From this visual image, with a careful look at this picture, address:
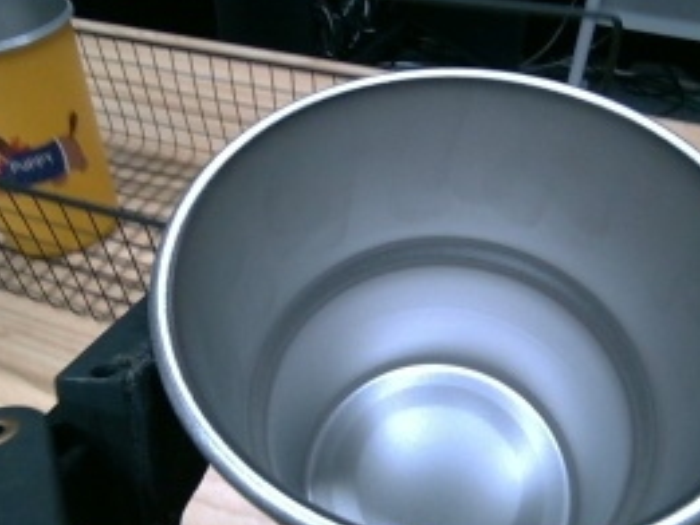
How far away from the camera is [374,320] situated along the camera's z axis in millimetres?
115

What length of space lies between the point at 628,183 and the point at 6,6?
1.065ft

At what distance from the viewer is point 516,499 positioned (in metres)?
0.104

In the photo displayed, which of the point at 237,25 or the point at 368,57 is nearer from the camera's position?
the point at 237,25

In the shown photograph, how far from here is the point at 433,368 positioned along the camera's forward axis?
0.124m

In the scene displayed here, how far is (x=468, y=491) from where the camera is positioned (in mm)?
106

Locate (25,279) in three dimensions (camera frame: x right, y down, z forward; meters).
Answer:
(-0.165, 0.009, 0.312)

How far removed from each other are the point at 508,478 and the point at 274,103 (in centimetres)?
38.6

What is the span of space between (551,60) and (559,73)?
0.078m

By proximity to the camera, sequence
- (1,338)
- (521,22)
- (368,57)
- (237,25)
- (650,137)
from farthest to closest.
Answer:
(368,57), (237,25), (521,22), (1,338), (650,137)

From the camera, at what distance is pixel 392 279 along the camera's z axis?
0.365 ft

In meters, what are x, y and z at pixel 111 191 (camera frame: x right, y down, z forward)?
(-0.130, -0.039, 0.333)

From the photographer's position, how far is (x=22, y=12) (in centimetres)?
30.6

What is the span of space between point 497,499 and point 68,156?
0.263 m

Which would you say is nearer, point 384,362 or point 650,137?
point 650,137

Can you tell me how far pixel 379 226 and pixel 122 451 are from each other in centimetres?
5.4

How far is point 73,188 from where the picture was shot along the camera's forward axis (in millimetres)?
301

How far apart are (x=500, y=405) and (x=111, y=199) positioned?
0.906 ft

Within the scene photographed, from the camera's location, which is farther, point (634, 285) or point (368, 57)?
point (368, 57)

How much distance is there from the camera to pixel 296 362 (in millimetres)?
104

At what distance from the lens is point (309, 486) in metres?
0.109

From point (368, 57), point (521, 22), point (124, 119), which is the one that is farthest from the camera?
point (368, 57)

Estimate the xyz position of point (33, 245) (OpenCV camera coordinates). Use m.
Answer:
(-0.163, -0.009, 0.316)
